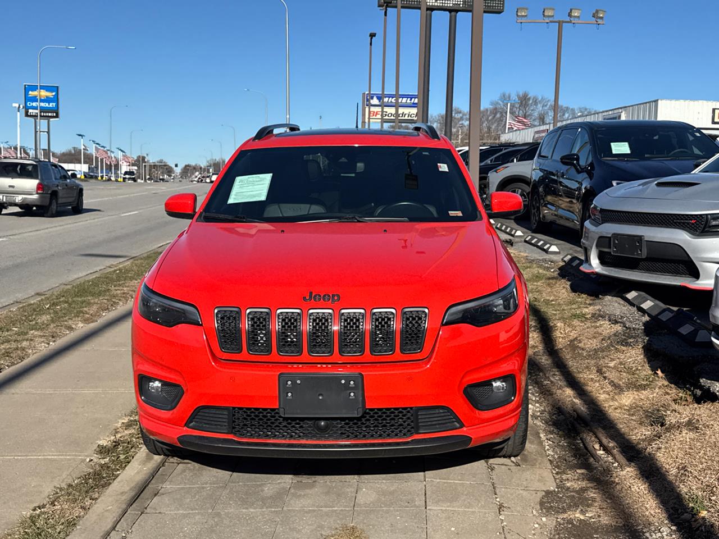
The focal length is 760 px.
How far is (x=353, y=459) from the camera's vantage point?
3998 millimetres

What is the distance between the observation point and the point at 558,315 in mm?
6934

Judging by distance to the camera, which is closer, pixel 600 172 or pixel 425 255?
pixel 425 255

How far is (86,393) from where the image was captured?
524 cm

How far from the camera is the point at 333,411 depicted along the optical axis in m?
3.30

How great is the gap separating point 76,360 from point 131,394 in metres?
1.19

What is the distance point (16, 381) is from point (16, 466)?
5.52ft

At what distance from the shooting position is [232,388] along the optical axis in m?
3.34

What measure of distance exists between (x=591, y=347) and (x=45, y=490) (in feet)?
13.2

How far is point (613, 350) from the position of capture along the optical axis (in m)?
5.75

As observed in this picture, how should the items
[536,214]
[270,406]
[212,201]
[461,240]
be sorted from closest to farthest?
[270,406]
[461,240]
[212,201]
[536,214]

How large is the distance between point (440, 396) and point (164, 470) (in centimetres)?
158

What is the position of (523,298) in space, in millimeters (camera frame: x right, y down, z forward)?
(803, 144, 3740)

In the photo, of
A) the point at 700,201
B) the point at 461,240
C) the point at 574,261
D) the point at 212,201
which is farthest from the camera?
the point at 574,261

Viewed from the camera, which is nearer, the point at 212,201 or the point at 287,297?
the point at 287,297

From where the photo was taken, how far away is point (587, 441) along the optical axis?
4250 millimetres

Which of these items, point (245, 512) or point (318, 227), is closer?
point (245, 512)

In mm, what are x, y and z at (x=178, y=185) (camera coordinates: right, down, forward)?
(-16920, -7844, 71438)

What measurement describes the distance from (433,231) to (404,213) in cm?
42

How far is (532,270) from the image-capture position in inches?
368

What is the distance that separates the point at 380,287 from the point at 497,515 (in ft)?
3.77

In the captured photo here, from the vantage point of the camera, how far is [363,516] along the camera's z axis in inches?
135

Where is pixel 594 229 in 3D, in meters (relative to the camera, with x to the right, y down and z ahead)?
(2.12, -0.36, 6.90)
